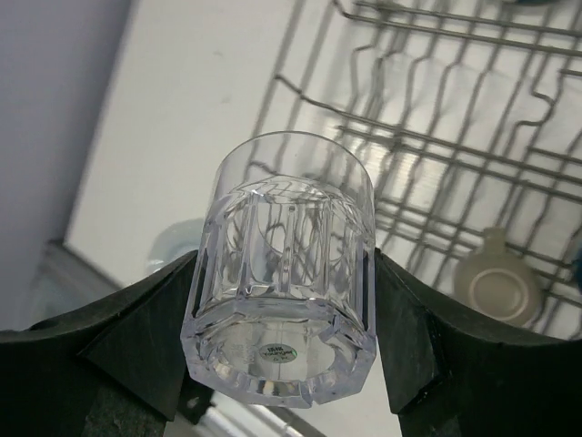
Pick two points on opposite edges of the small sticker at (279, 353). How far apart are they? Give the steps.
Physical size ≈ 1.1 cm
Edges: (260, 353), (296, 353)
Apparent size = 296 − 260 = 36 px
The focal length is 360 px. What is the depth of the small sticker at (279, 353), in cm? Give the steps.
Distance from the camera = focal length × physical size / apparent size = 360 × 1.1 / 36 = 11.0 cm
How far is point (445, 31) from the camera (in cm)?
34.4
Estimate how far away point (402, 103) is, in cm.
36.4
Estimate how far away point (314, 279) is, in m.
0.109
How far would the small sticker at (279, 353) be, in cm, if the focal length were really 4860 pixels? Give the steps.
Distance from the camera = focal length × physical size / apparent size = 4860 × 1.1 / 36 = 148.5 cm
